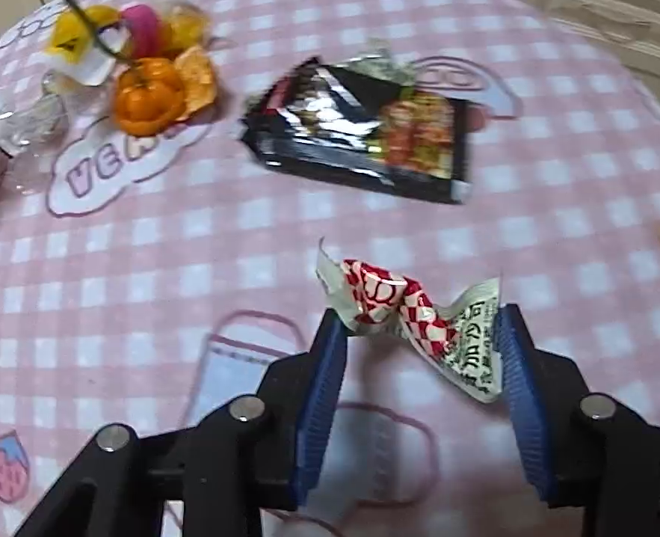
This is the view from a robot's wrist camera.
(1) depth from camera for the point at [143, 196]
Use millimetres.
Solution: 185 millimetres
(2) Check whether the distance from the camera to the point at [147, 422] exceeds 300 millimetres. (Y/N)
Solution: N
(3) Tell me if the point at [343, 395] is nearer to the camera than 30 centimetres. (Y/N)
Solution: Y
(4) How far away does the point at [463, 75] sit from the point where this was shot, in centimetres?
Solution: 19.2 centimetres
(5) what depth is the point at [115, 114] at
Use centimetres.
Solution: 19.6 centimetres
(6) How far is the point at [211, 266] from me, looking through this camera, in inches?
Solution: 6.6 inches
